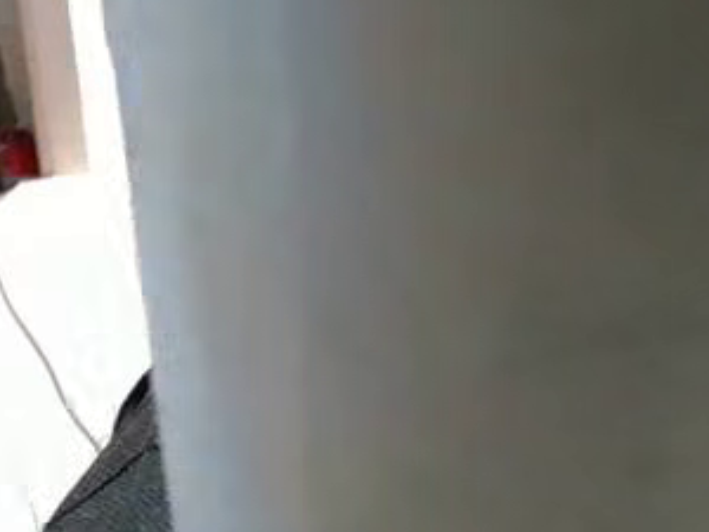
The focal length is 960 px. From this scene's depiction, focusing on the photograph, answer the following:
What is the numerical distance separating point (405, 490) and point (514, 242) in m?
0.02

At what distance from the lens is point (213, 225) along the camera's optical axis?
53mm

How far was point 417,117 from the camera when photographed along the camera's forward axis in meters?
0.05

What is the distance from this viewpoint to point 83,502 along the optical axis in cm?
8.2

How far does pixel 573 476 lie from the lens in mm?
51

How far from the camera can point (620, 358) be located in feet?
0.16

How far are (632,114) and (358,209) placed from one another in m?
0.01

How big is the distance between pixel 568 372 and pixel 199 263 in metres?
0.02

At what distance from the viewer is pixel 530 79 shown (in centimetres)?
4.4

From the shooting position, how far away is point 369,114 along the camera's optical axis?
0.153 ft

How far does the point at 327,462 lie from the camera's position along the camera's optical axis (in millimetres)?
55

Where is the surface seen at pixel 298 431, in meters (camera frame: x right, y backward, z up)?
(-0.003, -0.055, -0.009)

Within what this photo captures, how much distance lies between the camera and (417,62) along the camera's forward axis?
0.04 meters

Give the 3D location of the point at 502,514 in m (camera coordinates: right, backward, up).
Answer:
(0.008, -0.053, -0.014)

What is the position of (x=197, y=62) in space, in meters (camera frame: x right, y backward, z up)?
(-0.008, -0.050, 0.011)
